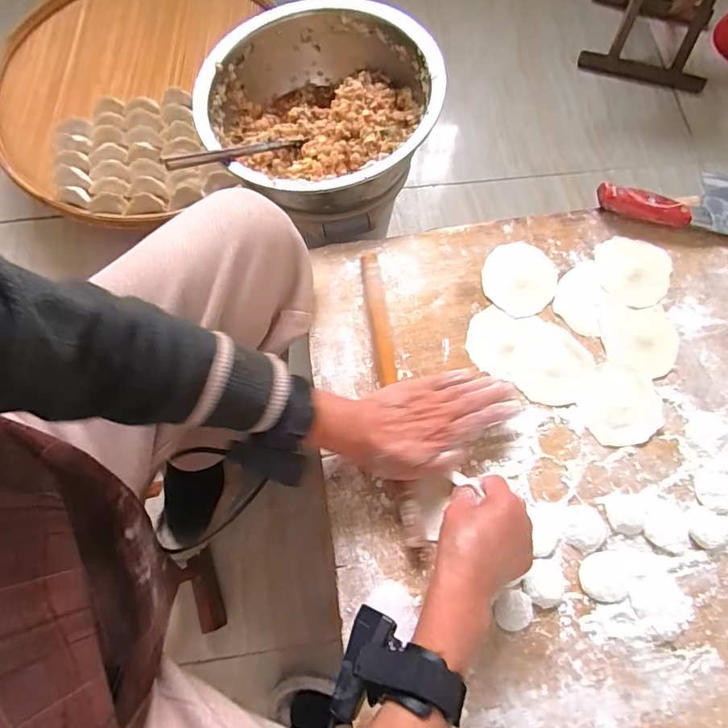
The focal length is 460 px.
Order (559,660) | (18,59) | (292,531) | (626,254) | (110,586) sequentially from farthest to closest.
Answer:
(18,59) → (292,531) → (626,254) → (559,660) → (110,586)

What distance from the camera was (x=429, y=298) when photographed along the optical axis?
20.13 inches

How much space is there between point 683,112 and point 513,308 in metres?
0.90

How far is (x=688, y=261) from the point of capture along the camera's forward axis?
1.720ft

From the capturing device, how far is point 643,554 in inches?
17.09

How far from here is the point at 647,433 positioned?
0.47m

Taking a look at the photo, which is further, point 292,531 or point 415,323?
point 292,531

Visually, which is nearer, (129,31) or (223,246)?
(223,246)

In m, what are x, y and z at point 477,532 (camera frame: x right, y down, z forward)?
(0.088, 0.131, 0.355)

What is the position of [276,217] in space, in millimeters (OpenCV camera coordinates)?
(-86, -145, 453)

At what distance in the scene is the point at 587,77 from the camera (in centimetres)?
105.9

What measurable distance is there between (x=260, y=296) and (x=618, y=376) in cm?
38.0

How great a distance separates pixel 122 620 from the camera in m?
0.33

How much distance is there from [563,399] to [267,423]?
30.3cm

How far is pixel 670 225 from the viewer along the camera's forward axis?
0.52m

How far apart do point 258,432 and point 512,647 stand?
29.9 cm

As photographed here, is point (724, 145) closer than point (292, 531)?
No

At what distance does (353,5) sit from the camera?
1.917ft

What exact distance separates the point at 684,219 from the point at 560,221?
0.437 ft

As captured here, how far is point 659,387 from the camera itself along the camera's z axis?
0.48m

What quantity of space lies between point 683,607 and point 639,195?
42.5 cm

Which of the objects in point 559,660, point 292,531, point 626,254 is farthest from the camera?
point 292,531

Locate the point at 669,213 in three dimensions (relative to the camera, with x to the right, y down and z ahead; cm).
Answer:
(34.5, -17.0, 51.8)
